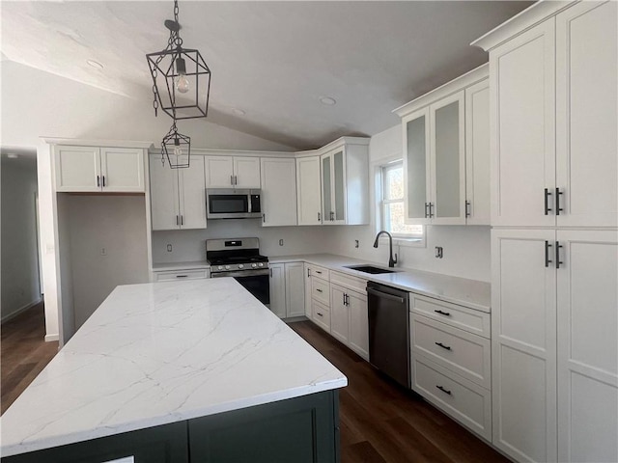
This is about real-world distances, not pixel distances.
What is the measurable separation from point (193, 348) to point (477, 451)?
1.83 metres

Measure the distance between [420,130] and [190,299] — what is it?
2181mm

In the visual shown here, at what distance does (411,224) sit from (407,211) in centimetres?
12

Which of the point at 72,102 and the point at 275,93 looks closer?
the point at 275,93

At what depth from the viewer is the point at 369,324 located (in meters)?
3.14

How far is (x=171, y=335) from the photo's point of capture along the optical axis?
1524 millimetres

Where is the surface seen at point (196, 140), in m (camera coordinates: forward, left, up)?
(4.87, 1.58, 1.28)

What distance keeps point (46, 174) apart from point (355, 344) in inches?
164

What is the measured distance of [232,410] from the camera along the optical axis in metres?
0.98

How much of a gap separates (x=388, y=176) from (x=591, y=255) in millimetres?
2645

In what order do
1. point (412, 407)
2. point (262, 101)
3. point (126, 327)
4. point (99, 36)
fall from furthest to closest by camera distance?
point (262, 101)
point (99, 36)
point (412, 407)
point (126, 327)

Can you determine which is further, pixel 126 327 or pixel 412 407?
pixel 412 407

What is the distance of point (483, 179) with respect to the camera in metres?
2.29

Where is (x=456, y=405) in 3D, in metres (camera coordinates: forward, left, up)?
(2.29, -0.97, -1.15)

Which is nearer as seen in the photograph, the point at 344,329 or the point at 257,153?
the point at 344,329

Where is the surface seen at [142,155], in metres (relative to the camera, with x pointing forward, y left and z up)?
(4.07, 1.96, 0.89)

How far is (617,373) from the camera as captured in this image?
141cm

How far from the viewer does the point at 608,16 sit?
4.57 feet

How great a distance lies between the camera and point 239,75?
10.8 ft

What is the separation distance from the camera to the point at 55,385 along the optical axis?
1.08m

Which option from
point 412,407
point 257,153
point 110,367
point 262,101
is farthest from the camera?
point 257,153

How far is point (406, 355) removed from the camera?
270 cm

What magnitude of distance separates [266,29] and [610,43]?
1994mm
